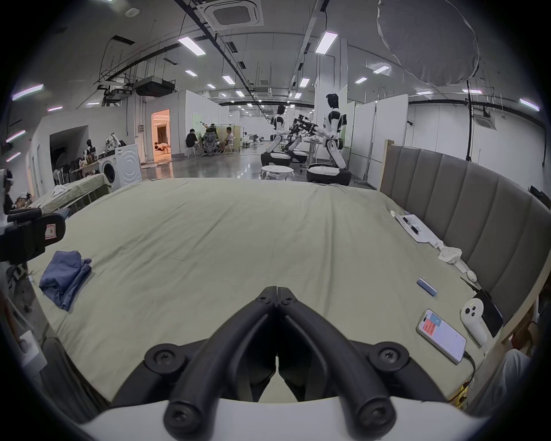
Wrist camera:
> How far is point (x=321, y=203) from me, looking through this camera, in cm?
about 69.7 cm
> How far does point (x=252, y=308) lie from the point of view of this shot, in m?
about 0.079 m
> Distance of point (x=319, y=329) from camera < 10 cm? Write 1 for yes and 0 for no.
1
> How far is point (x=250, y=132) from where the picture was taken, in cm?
about 640.4 cm
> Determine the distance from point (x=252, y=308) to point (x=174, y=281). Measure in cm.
about 29.4 cm
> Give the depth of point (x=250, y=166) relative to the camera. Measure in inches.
about 169.8 in
